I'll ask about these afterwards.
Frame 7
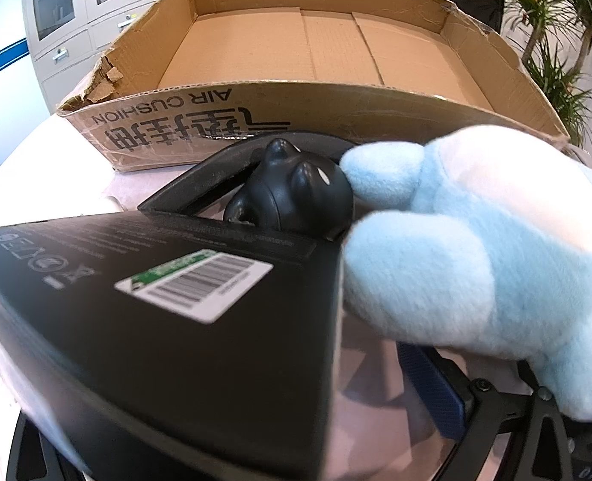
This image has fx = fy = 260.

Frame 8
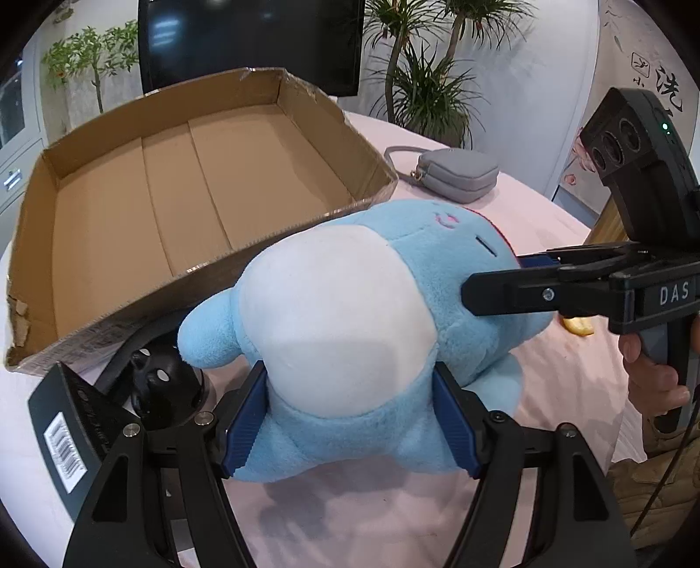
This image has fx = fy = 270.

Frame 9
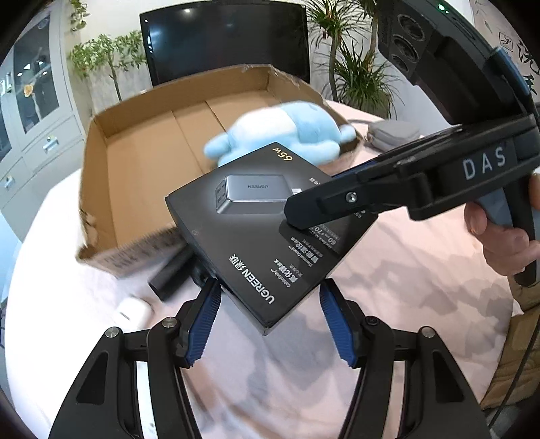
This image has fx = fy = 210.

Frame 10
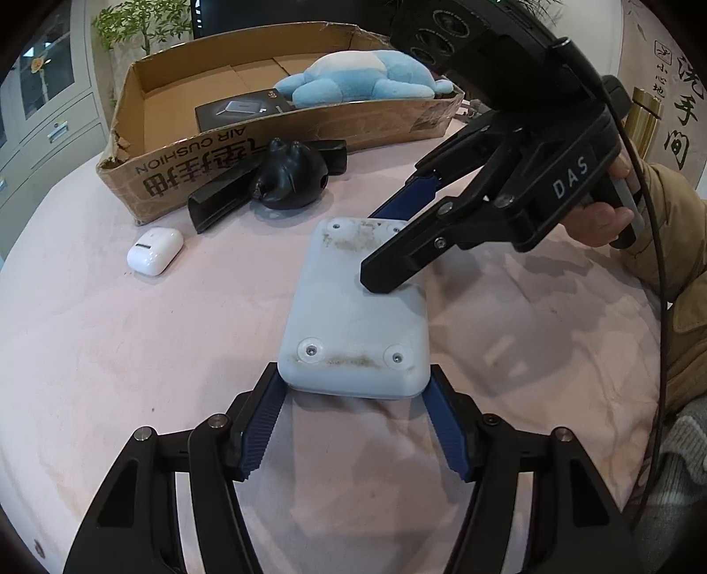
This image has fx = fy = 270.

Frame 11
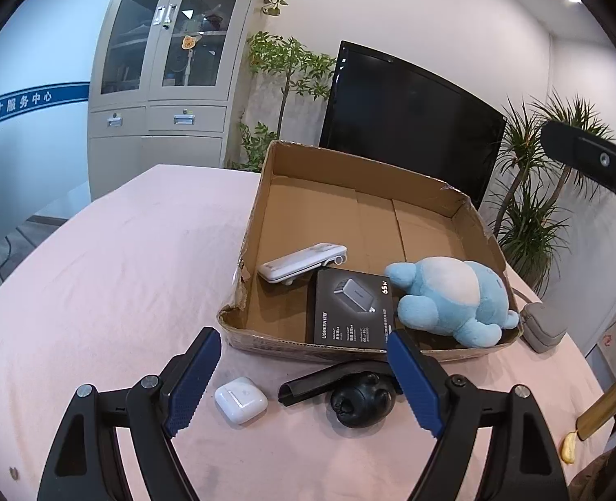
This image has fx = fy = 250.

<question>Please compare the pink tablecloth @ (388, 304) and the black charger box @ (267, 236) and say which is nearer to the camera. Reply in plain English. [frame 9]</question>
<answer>The black charger box is nearer.</answer>
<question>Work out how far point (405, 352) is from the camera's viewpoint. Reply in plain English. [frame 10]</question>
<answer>It's about 10.9 cm away.</answer>
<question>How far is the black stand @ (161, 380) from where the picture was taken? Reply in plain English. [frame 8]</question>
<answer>I'd estimate 13.4 cm.</answer>
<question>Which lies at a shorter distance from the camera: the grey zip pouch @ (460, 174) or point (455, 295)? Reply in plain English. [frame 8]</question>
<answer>Point (455, 295) is the nearer one.</answer>
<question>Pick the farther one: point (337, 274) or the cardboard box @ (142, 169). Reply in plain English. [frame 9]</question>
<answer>The cardboard box @ (142, 169), I'd say.</answer>
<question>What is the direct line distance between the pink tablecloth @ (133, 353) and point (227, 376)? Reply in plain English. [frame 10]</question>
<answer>~7.3 cm</answer>
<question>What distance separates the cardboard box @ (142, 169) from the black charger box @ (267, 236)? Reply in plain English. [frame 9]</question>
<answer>Best guess: 30.4 cm.</answer>
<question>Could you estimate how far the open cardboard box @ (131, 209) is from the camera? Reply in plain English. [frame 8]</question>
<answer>Approximately 23.3 cm.</answer>
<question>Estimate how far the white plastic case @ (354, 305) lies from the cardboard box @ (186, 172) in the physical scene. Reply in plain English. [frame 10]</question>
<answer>Somewhere around 18.3 cm.</answer>
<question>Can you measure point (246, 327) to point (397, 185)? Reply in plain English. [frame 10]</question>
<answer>Approximately 18.2 cm.</answer>
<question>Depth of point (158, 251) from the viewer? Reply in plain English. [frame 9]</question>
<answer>20.8 cm from the camera.</answer>
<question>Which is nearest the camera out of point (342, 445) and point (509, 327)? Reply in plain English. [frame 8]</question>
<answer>Point (342, 445) is nearer the lens.</answer>
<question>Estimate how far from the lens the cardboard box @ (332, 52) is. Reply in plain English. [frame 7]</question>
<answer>Somewhere near 24.2 cm.</answer>
